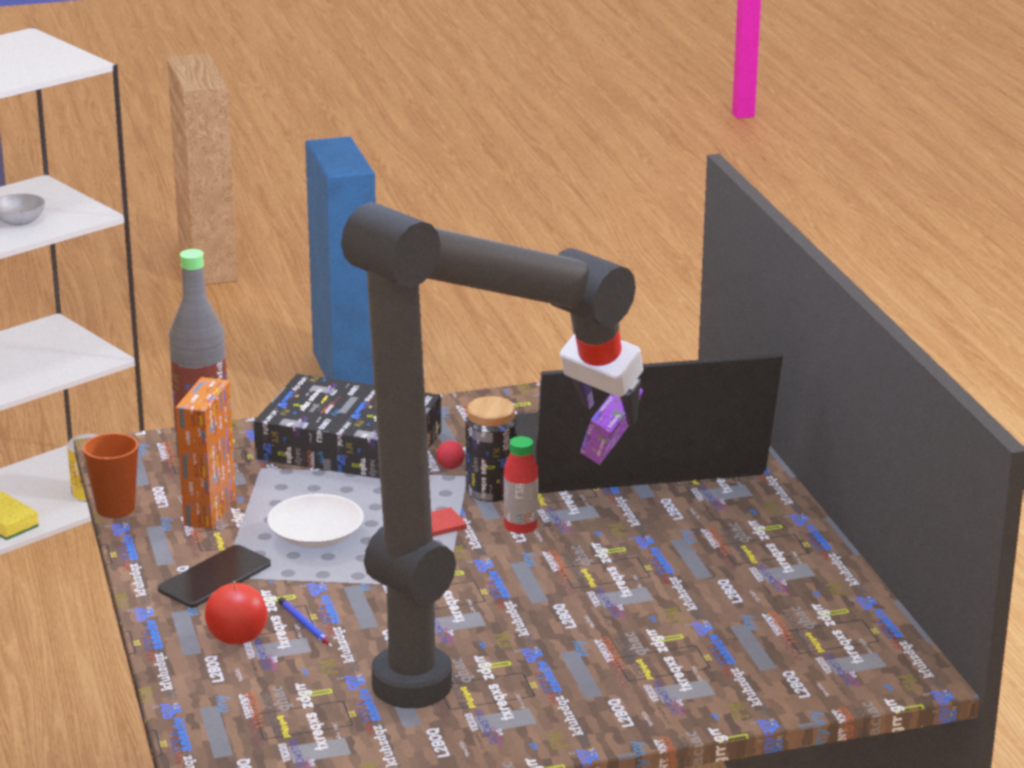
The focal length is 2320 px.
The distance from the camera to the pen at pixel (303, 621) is 2.8 m.
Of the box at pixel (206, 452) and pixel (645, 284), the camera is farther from pixel (645, 284).
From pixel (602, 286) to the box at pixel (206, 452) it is 0.7 m.
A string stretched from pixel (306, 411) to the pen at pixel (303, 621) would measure 0.5 m.
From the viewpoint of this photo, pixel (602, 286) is 2.6 m away.
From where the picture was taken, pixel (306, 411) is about 3.2 m away.
